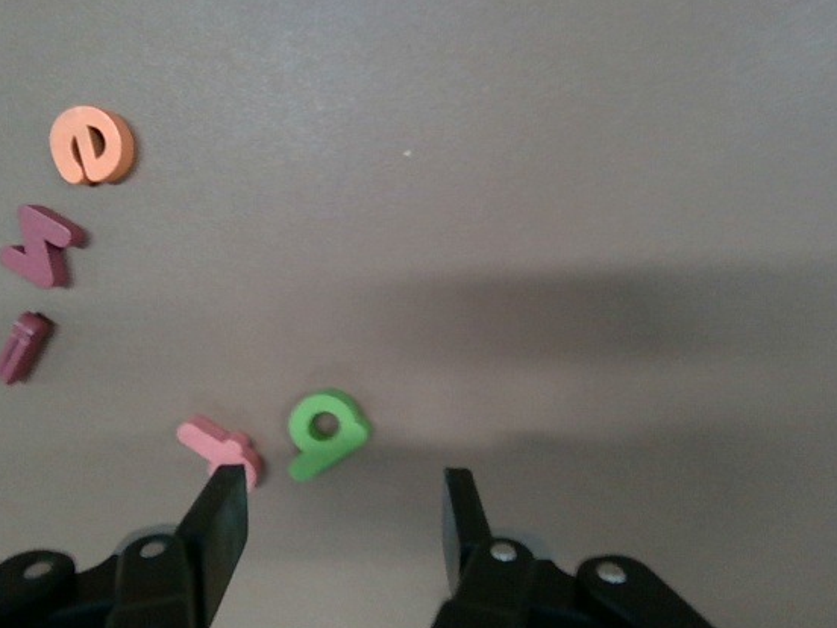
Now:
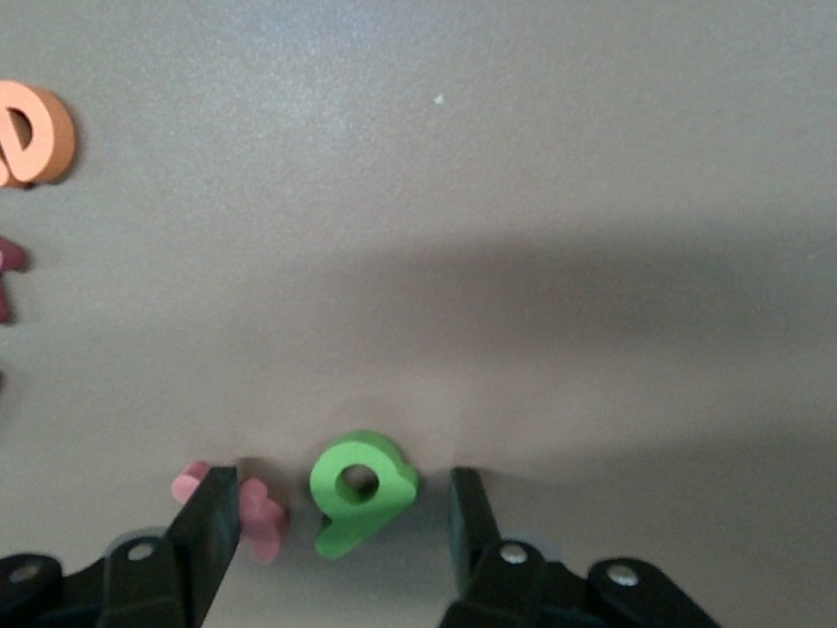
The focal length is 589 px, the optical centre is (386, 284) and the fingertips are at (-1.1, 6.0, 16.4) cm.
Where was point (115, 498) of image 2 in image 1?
[136, 429]
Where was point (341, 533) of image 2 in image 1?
[309, 461]
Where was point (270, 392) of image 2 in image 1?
[264, 354]
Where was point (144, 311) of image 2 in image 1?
[174, 286]
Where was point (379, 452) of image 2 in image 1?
[342, 405]
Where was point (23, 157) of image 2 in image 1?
[96, 163]
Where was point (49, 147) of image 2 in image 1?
[116, 158]
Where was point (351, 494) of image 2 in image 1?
[318, 434]
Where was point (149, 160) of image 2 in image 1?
[189, 173]
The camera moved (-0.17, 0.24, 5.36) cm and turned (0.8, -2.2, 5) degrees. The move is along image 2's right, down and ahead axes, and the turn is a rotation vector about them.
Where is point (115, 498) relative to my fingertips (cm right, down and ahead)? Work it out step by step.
In image 1: (136, 429)
Lens distortion: small
With the camera's turn undone = (136, 429) rotated by (-0.8, 2.2, -5) degrees = (175, 456)
Parallax in x = 175 − 115 = 60 px
Pixels from centre = 175 − 386 = -211 px
Depth = (focal length × move right − pixels from centre × move ahead) ÷ parallax = (589 × (-0.17) − (-211) × 5.36) ÷ 60 = (-100.13 − (-1130.96)) ÷ 60 = 1030.83 ÷ 60 = 17.2 cm
Right of the camera = (x − centre x) × depth ÷ focal length = (115 − 386) × 17.2 ÷ 589 = -7.9 cm
Down from the camera = (y − centre y) × depth ÷ focal length = (498 − 284) × 17.2 ÷ 589 = 6.2 cm
From the fingertips = (right, down, depth) − fingertips = (-7.9, 6.2, 17.2) − (-1.1, 6.0, 16.4) = (-6.8, 0.2, 0.8) cm
Would closing now pinch that exact spot? no
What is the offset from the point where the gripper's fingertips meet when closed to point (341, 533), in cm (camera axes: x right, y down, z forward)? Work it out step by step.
In image 1: (309, 461)
Lens distortion: small
With the camera's turn undone = (309, 461) rotated by (-0.8, 2.2, -5) degrees = (348, 474)
Parallax in y = 474 − 533 = -59 px
Pixels from centre = 474 − 284 = 190 px
Depth = (focal length × move down − pixels from centre × move ahead) ÷ parallax = (589 × 0.24 − 190 × 5.36) ÷ (-59) = (141.36 − 1018.4) ÷ (-59) = -877.04 ÷ (-59) = 14.9 cm
Right of the camera = (x − centre x) × depth ÷ focal length = (341 − 386) × 14.9 ÷ 589 = -1.1 cm
Down from the camera = (y − centre y) × depth ÷ focal length = (533 − 284) × 14.9 ÷ 589 = 6.3 cm
From the fingertips = (right, down, depth) − fingertips = (-1.1, 6.3, 14.9) − (-1.1, 6.0, 16.4) = (0.0, 0.3, -1.5) cm
Would closing now pinch that exact spot? yes
